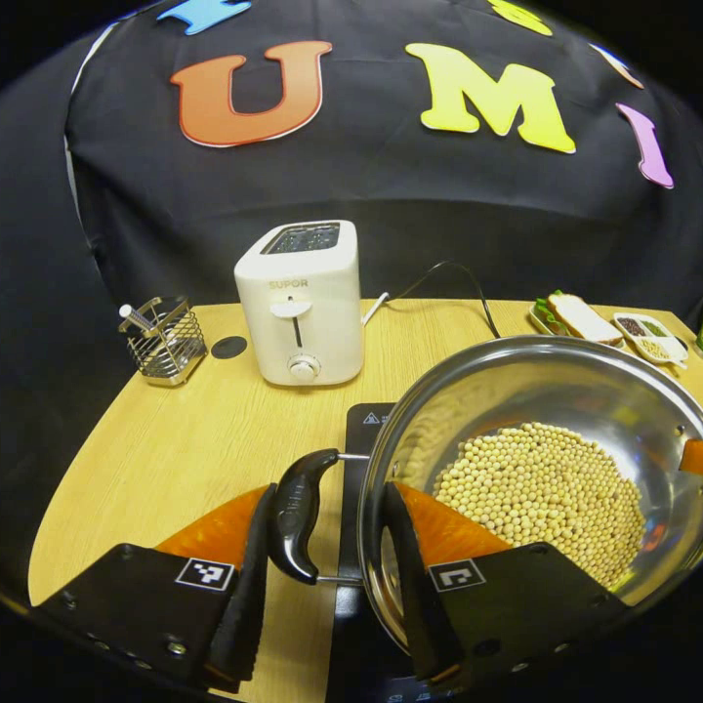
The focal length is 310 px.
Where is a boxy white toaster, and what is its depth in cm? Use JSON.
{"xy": [294, 271], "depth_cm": 24.6}
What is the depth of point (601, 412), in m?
0.19
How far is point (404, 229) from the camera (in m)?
0.49
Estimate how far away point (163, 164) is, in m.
0.39
